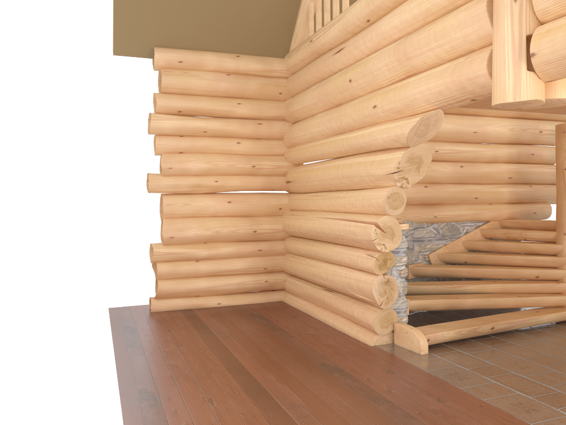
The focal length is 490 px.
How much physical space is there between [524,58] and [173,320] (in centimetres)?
590

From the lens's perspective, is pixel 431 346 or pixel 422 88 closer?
pixel 422 88

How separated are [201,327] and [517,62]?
208 inches

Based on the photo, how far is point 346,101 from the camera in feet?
22.7

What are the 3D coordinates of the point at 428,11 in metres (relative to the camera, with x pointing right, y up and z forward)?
(1.52, 2.09, 5.12)

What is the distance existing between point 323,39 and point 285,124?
1860 millimetres

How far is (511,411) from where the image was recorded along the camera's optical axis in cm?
418

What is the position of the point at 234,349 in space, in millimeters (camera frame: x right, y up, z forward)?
(-597, -1688, 6050)

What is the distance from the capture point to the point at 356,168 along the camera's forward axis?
655cm

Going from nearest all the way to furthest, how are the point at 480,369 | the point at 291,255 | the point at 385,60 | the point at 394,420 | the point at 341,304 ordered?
the point at 394,420
the point at 480,369
the point at 385,60
the point at 341,304
the point at 291,255

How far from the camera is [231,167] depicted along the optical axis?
850cm

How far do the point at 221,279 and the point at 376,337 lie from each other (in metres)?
3.32

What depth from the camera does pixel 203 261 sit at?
8.47 metres

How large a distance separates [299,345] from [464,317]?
288cm

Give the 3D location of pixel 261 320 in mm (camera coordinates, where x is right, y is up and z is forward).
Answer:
(-333, -1650, 7485)

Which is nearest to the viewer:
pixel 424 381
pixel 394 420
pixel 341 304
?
pixel 394 420

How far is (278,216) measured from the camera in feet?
29.4

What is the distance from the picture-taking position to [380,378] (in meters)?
5.01

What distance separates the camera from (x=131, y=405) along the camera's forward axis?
4.42 metres

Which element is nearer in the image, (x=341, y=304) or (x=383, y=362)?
(x=383, y=362)

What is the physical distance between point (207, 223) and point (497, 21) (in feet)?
18.4

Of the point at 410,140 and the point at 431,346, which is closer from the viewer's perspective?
the point at 410,140

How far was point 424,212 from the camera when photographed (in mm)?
7807
